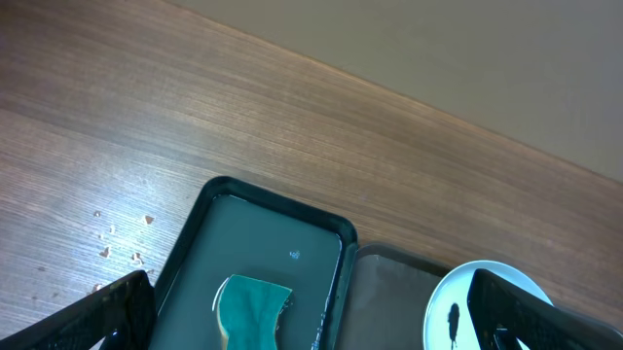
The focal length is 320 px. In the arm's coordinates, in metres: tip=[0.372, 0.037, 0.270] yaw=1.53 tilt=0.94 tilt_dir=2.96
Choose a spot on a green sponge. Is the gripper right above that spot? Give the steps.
Green sponge: pixel (251, 297)
Where the gripper would land: (259, 320)
Offset right in the image ≈ -0.010 m
Offset up in the image ≈ 0.022 m
Image right, in the arm's axes = (cos(yaw), sin(yaw)) = (cos(1.53), sin(1.53)) = (0.041, 0.999)
Image up, in the arm's axes = (-sin(yaw), cos(yaw)) = (-0.999, 0.041)
Move = offset right · image right + offset up · image up = -0.010 · (0.041, 0.999) + 0.022 · (-0.999, 0.041) = (-0.022, -0.009) m
Goal = tip + move = (0.372, 0.037) + (-0.022, -0.009) = (0.350, 0.028) m
Distance to move = √((-0.022)² + (-0.009)²) = 0.024 m
Lined up (within 0.02 m)? 0.024 ≥ 0.02, so no
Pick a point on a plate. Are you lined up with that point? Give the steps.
Plate: pixel (451, 291)
Where the gripper would land: (259, 320)
Offset right in the image ≈ 0.225 m
Offset up in the image ≈ 0.037 m
Image right, in the arm's axes = (cos(yaw), sin(yaw)) = (cos(1.53), sin(1.53)) = (0.041, 0.999)
Image up, in the arm's axes = (-sin(yaw), cos(yaw)) = (-0.999, 0.041)
Move = offset right · image right + offset up · image up = 0.225 · (0.041, 0.999) + 0.037 · (-0.999, 0.041) = (-0.028, 0.226) m
Goal = tip + move = (0.372, 0.037) + (-0.028, 0.226) = (0.344, 0.263) m
Distance to move = √((-0.028)² + 0.226²) = 0.228 m
Lined up (within 0.02 m)? 0.228 ≥ 0.02, so no
